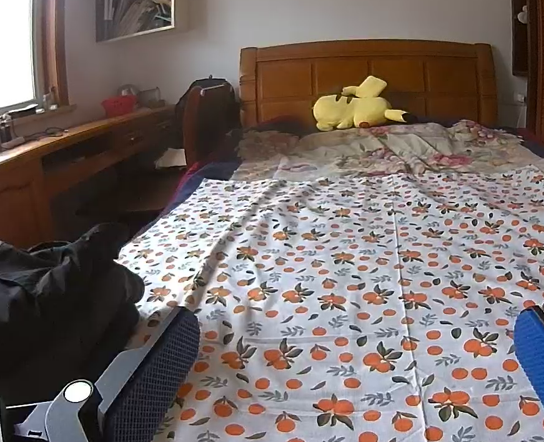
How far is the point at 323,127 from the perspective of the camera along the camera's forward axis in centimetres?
193.8

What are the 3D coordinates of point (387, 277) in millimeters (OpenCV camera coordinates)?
(210, 105, 682)

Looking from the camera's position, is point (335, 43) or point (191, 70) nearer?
point (335, 43)

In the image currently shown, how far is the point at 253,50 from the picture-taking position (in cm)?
213.9

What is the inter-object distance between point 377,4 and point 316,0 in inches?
14.24

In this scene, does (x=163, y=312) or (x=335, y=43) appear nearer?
(x=163, y=312)

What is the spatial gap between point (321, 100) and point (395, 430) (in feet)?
6.01

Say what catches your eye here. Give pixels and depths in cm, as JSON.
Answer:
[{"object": "orange-print sheet", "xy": [390, 313], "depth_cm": 58.0}]

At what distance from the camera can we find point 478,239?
30.19 inches

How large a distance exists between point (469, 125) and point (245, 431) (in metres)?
1.85

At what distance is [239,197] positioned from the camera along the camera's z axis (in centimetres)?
124.7

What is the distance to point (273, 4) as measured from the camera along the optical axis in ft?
6.75

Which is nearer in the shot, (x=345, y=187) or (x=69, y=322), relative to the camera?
(x=69, y=322)

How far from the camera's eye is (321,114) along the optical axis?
76.38 inches

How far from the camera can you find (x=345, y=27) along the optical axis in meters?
2.03

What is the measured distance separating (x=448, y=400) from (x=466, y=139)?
158.8 centimetres

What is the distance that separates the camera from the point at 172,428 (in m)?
0.40

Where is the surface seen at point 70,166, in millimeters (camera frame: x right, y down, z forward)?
(-840, -204, 1414)
